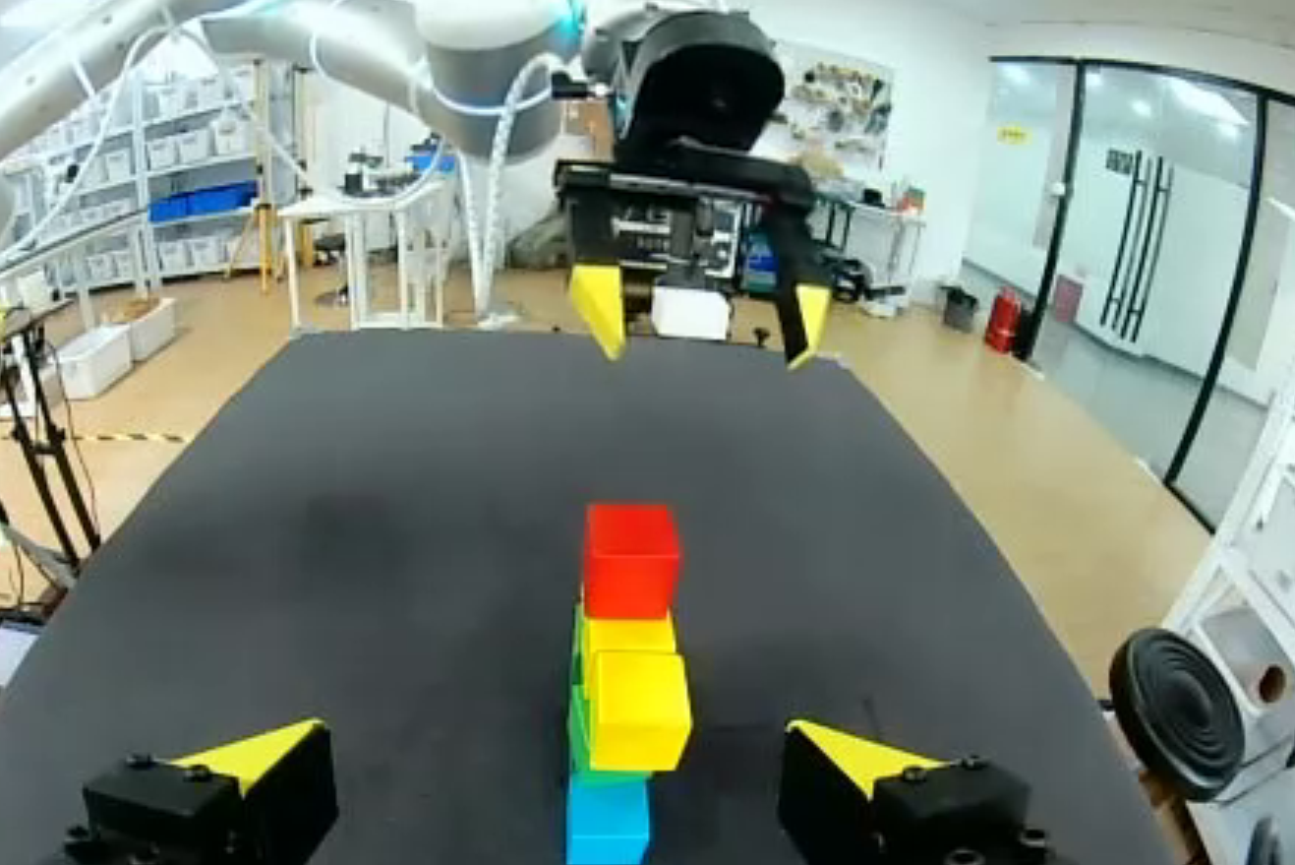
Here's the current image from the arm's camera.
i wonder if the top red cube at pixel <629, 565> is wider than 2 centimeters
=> yep
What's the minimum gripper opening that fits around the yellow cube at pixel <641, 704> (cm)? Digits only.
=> 3.1
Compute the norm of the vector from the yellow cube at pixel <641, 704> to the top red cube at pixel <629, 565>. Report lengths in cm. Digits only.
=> 4.7
